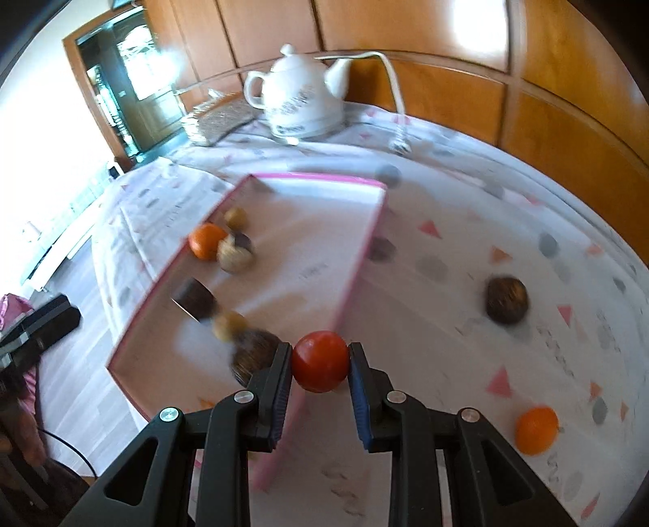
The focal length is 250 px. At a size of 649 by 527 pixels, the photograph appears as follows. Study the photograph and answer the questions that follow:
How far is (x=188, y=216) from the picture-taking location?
0.33m

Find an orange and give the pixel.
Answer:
(535,429)

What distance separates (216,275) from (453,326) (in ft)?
0.76

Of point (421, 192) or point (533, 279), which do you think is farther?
point (421, 192)

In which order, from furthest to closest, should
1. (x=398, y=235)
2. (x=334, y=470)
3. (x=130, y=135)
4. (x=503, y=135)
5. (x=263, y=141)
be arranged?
(x=130, y=135) > (x=263, y=141) > (x=503, y=135) > (x=398, y=235) > (x=334, y=470)

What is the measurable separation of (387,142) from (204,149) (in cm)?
42.5

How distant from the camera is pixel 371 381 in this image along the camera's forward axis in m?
0.09

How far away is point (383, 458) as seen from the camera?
0.14 meters

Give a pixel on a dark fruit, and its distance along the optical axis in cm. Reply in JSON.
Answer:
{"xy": [507, 299], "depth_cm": 16.2}

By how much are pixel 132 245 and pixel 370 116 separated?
488 millimetres

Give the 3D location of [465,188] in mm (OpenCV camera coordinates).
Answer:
(173, -112, 244)

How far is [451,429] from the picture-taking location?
0.06m

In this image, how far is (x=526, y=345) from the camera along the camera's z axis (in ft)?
0.52

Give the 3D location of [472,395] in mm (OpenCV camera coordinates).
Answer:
(116, 85, 148)

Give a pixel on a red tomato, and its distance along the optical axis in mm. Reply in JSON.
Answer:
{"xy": [320, 364], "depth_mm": 104}

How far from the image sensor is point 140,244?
0.32m

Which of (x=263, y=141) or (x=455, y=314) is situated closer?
(x=455, y=314)

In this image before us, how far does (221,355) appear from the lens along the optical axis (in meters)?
0.19

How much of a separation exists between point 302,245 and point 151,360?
0.642ft

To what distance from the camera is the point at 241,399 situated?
7.5 centimetres
